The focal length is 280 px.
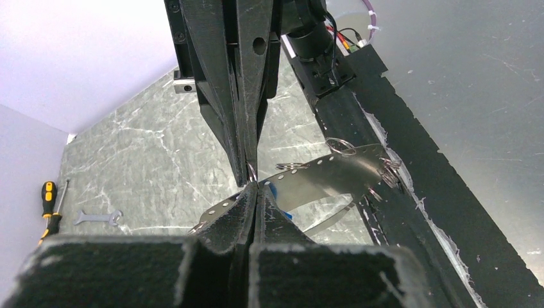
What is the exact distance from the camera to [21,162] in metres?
0.702

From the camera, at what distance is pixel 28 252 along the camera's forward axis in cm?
62.6

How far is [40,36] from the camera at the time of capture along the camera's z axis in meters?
0.619

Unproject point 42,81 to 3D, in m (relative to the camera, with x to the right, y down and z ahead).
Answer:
(-0.588, -0.191, 0.702)

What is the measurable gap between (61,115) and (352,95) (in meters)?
0.824

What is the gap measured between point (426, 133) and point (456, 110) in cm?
4.6

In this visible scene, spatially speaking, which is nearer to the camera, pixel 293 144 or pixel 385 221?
pixel 385 221

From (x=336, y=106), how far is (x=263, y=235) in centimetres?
37.9

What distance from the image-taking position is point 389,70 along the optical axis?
41.0 centimetres

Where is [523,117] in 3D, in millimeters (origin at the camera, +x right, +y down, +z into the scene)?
(284, -43, 309)

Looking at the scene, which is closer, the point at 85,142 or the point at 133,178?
the point at 133,178

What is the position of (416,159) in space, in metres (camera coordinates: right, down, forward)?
(0.180, 0.005, 0.343)

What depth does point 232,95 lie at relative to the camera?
0.160 metres

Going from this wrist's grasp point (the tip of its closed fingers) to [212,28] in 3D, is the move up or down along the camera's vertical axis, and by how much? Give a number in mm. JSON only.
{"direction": "up", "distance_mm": 86}

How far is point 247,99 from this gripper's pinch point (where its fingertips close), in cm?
5.2

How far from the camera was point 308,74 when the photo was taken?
18.51 inches

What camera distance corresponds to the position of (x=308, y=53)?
45.8 cm

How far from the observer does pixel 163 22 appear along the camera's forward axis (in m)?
0.664

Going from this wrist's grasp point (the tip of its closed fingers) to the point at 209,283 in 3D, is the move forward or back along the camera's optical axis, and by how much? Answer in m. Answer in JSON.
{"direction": "back", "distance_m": 0.105}

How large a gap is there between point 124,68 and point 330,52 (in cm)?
56.3

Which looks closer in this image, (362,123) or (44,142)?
(362,123)

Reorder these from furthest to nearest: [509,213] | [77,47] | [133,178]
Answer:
[77,47], [133,178], [509,213]

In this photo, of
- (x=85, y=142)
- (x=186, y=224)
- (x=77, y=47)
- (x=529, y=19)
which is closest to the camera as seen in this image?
(x=529, y=19)

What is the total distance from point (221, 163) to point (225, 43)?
357 millimetres

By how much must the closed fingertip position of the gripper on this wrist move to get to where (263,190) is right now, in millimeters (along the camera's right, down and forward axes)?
(2, -1, -18)

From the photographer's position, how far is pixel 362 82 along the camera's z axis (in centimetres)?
42.3

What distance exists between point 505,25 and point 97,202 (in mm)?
801
